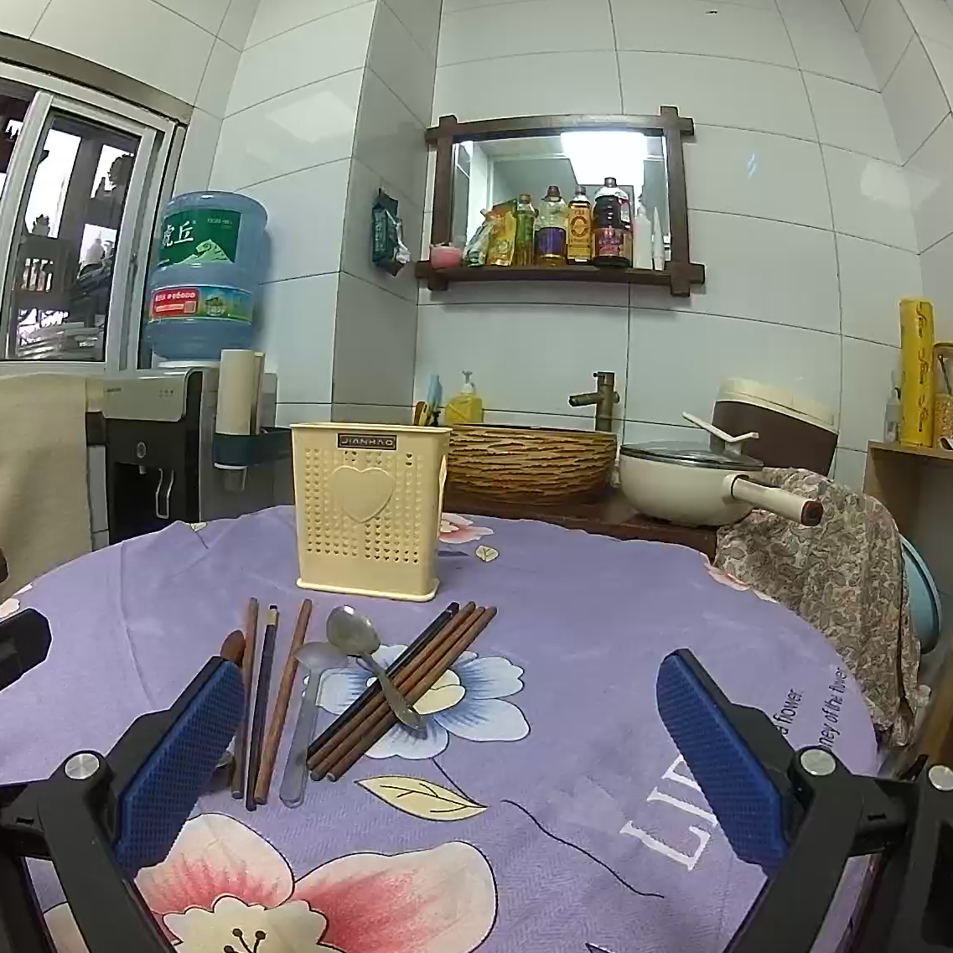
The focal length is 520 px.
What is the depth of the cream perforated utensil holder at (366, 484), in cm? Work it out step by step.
Actual size ≈ 13.4 cm
Opposite edges: (295, 506), (440, 515)
Apparent size = √((440 − 295)² + (515 − 506)²) = 145 px
Depth = focal length × actual size / apparent size = 520 × 13.4 / 145 = 48.1 cm
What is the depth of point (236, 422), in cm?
92.5
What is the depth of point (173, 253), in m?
0.884
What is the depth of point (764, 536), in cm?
75.6
